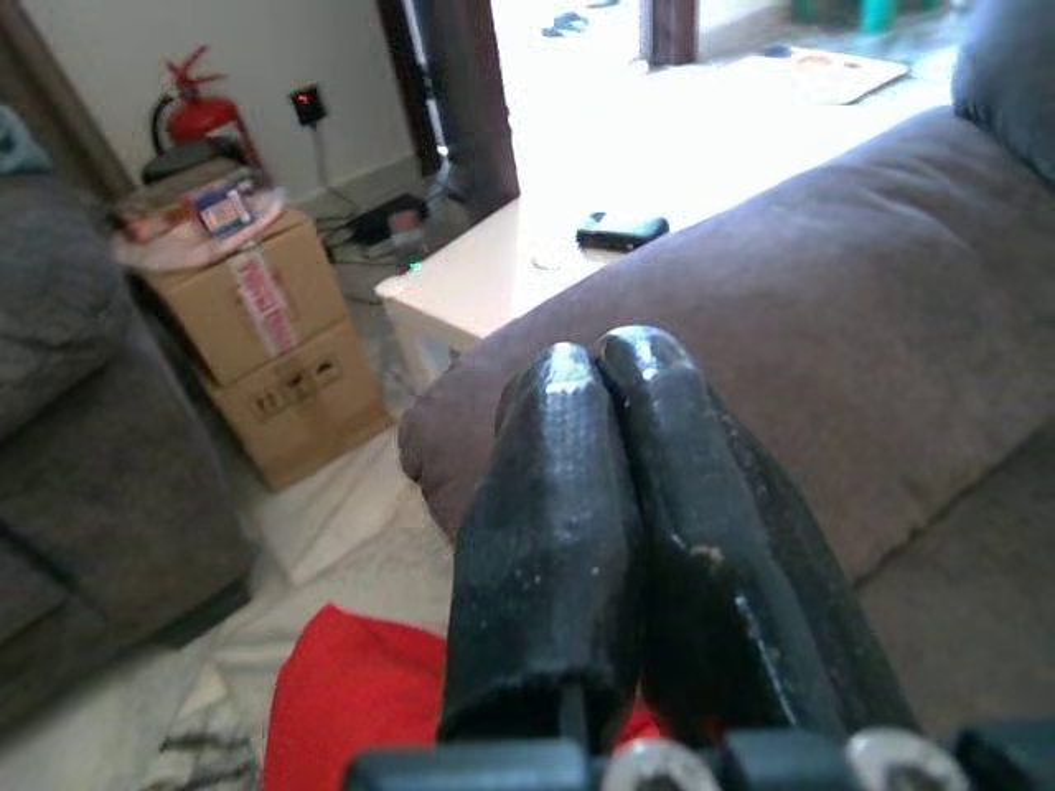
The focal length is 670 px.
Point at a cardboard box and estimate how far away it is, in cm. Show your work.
Position in the image: (309, 404)
Endpoints: (239, 435), (375, 377)
Size in the image = √((375 - 239)² + (435 - 377)²) = 148 px
Real size ≈ 23.1 cm
Distance = focal length × real size / size in the image = 670 × 23.1 / 148 = 104.6 cm
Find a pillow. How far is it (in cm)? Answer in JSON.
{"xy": [1006, 70], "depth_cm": 54.9}
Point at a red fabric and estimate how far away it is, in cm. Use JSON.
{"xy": [360, 683], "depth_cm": 43.1}
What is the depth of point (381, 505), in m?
1.072
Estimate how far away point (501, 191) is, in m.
1.056
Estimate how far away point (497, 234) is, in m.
0.975
